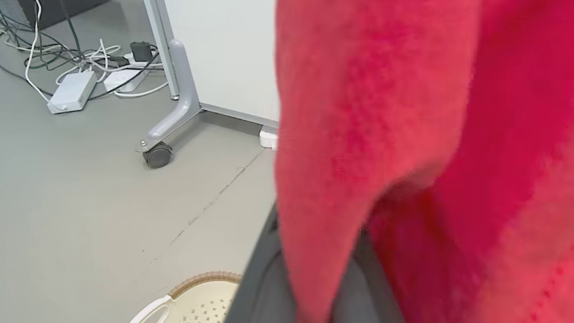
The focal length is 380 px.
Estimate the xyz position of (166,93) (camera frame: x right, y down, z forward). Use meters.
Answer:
(-0.367, -0.208, 1.162)

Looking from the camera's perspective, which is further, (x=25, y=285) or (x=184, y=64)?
(x=184, y=64)

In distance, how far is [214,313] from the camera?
20.54 inches

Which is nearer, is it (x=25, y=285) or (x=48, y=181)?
(x=25, y=285)

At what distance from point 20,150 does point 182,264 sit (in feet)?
2.05

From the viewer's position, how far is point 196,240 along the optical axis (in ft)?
2.37

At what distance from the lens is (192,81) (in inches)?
36.28

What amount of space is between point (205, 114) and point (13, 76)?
794 mm

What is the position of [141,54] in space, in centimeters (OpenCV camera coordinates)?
(-49.3, -36.5, 129.0)

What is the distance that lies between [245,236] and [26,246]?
428 millimetres

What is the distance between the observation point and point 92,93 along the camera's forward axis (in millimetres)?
1190

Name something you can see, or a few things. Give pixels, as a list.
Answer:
- fabric [487, 112]

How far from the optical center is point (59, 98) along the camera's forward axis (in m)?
1.14

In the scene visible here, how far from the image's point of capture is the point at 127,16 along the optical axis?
1.78m

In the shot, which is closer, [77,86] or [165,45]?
[165,45]

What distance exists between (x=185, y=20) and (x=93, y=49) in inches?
33.76

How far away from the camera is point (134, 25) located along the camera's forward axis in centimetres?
168.0

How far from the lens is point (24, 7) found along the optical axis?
5.078 ft
